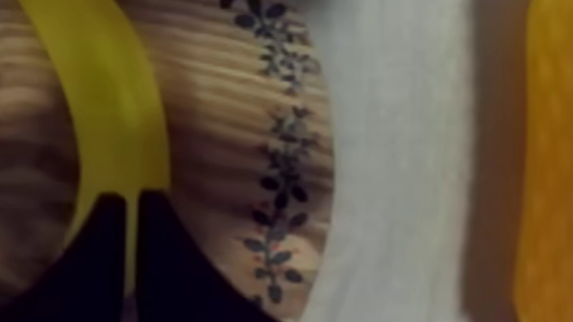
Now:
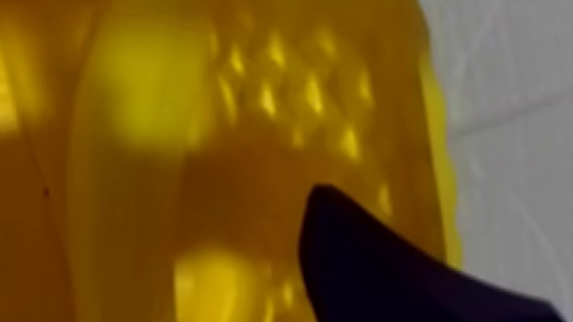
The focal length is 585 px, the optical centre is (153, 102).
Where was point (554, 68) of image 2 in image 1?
out of view
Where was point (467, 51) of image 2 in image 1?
out of view
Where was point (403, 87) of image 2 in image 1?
out of view
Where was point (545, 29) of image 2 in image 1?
out of view
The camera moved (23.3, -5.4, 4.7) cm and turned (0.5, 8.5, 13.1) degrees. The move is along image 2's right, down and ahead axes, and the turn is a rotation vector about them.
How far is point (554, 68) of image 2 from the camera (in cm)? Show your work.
In image 1: out of view, so can't triangulate
Depth by eye ≈ 23.8 cm
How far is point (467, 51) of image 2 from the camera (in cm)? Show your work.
In image 1: out of view, so can't triangulate
Depth by eye ≈ 22.9 cm
